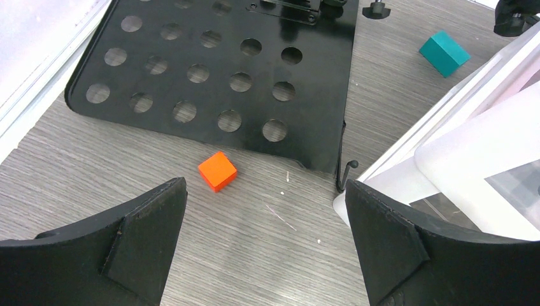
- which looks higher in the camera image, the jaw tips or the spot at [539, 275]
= the jaw tips
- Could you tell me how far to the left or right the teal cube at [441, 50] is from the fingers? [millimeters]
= 211 right
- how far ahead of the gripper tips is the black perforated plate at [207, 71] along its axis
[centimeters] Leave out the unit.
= 17.8
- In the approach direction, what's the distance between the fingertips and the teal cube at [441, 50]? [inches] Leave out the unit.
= 8.9
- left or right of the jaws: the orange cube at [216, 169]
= left
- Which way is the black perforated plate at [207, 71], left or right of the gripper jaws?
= left
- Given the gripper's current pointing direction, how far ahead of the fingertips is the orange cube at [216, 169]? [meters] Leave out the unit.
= 0.062
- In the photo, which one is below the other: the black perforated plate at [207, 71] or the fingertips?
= the fingertips
